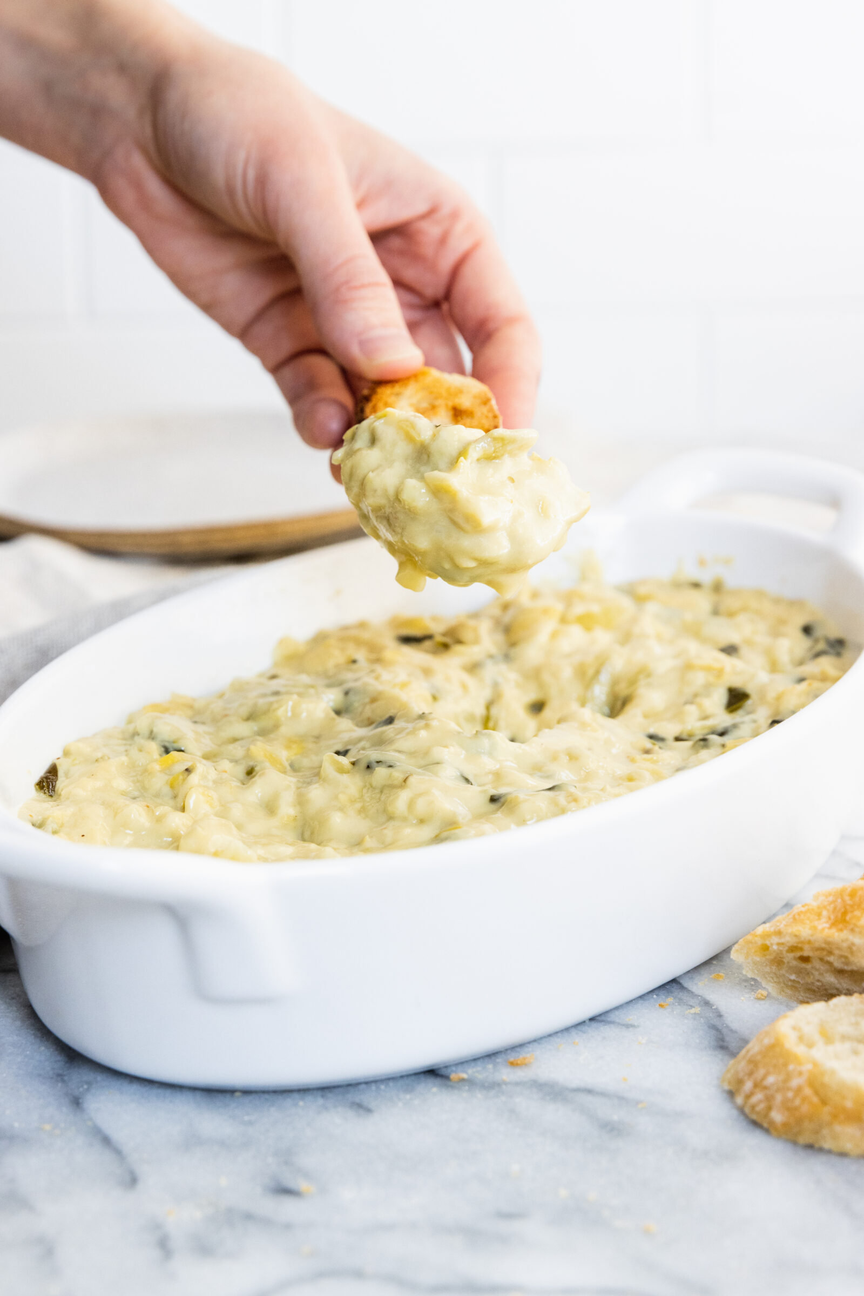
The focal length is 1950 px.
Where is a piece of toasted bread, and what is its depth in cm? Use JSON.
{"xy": [434, 399], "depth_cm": 51.8}
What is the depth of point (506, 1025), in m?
0.416
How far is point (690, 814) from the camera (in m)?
0.419
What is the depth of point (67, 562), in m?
0.660
